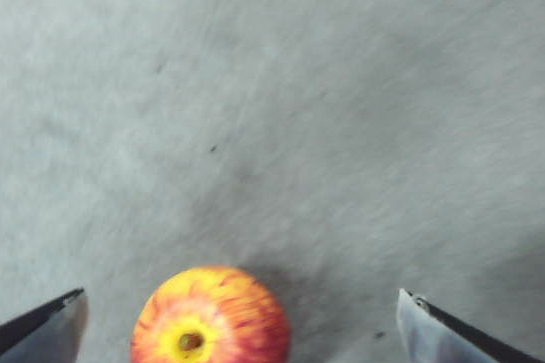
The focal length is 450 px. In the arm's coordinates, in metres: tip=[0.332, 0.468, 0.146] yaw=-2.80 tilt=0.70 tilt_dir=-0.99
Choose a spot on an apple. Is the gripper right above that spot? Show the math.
Apple: pixel (210, 336)
Spot straight below the gripper: (282, 320)
Error right in the picture: about -0.028 m
Error up in the picture: about -0.008 m
Picture right, in the arm's axes = (cos(yaw), sin(yaw)) = (cos(-2.80), sin(-2.80)) = (-0.942, -0.335)
Picture up, in the arm's axes = (-sin(yaw), cos(yaw)) = (0.335, -0.942)
Move = error right * picture right + error up * picture up = -0.028 * (-0.942, -0.335) + (-0.008) * (0.335, -0.942) = (0.024, 0.017) m
Target = tip + move = (0.332, 0.468) + (0.024, 0.017) = (0.356, 0.485) m
Length of the move = sqrt(0.024^2 + 0.017^2) = 0.029 m
Lined up (within 0.02 m)? 0.029 >= 0.02, so no
